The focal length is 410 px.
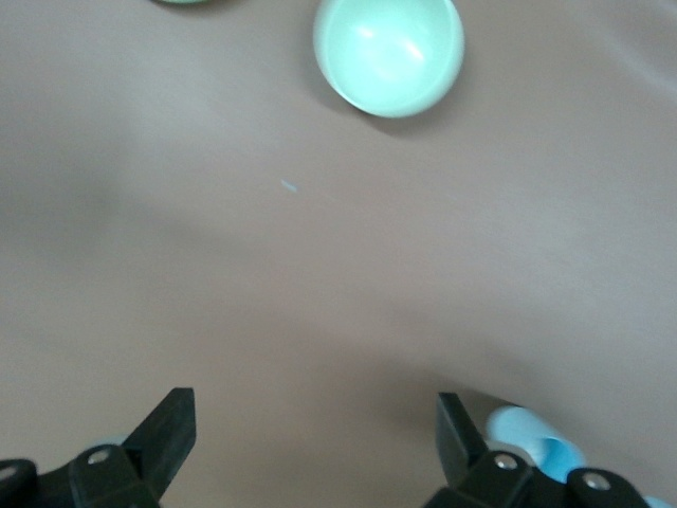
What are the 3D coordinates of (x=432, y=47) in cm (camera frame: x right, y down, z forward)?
(9.2, -21.6, 41.6)

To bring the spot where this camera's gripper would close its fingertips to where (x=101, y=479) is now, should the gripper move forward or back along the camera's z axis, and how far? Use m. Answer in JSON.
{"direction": "back", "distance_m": 0.066}

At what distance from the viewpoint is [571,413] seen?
487mm

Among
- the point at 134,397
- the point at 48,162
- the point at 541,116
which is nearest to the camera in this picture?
the point at 541,116

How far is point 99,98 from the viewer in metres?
0.460

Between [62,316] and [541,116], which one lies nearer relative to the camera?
[541,116]

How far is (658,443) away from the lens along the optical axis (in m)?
0.485

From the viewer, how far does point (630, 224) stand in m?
0.452

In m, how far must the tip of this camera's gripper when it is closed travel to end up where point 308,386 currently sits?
0.345

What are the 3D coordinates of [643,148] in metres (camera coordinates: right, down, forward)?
(0.327, -0.119, 0.440)

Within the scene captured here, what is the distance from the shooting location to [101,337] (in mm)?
499

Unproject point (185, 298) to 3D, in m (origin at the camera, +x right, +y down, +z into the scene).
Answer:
(-0.186, 0.048, 0.487)

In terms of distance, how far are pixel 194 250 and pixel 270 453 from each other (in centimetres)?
26.8

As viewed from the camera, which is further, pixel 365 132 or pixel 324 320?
pixel 324 320

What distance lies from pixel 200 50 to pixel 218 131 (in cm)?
8.9

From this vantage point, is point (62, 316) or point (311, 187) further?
point (62, 316)

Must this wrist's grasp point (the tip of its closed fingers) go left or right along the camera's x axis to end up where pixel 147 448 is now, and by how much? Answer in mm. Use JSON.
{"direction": "left", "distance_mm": 45}

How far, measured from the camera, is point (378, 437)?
50.0 centimetres

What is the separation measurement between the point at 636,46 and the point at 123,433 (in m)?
0.739

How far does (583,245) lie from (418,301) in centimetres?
19.4

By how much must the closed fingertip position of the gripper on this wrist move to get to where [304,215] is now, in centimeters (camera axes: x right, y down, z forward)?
(-3.3, -11.1, 30.3)

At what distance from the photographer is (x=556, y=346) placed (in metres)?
0.476

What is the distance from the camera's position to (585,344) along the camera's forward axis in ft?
1.558

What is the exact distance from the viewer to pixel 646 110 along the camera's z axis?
1.427 feet

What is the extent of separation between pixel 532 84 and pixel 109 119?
1.546 ft

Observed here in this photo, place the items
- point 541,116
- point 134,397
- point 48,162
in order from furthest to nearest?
point 134,397 → point 48,162 → point 541,116

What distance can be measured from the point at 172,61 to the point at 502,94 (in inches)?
14.33
